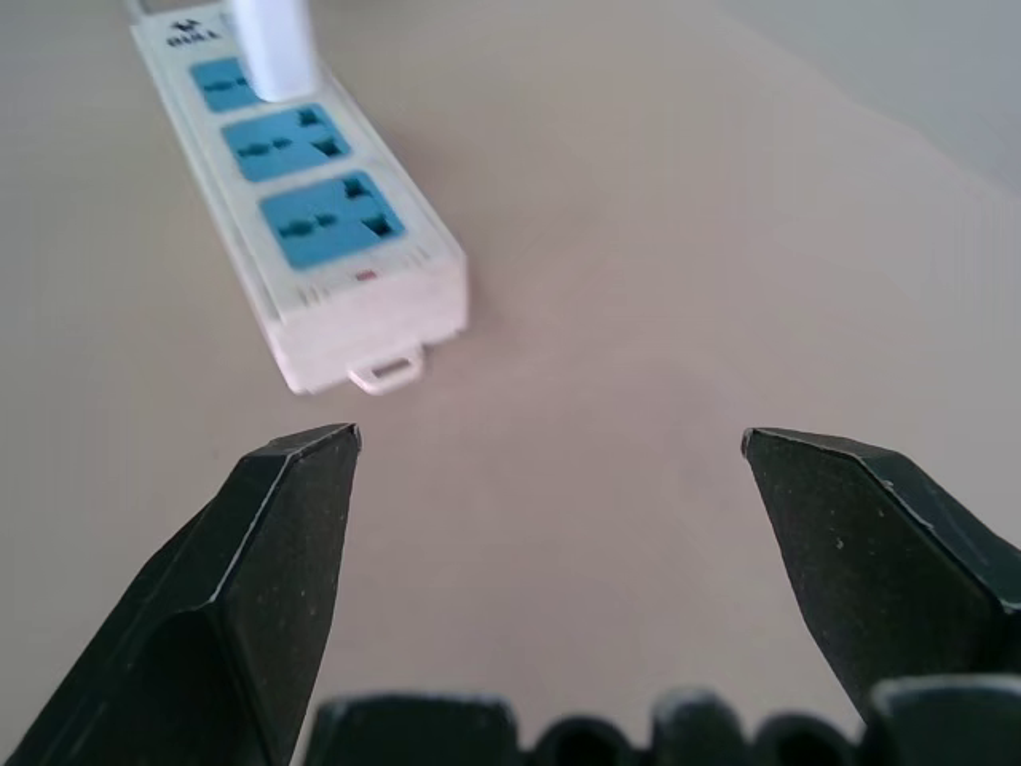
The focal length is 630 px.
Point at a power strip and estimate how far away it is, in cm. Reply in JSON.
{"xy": [353, 272], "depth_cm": 17.6}
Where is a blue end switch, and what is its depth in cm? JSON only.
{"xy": [324, 222], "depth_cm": 19.1}
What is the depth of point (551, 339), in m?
0.214
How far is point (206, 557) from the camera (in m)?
0.062
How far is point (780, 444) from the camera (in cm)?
9.2
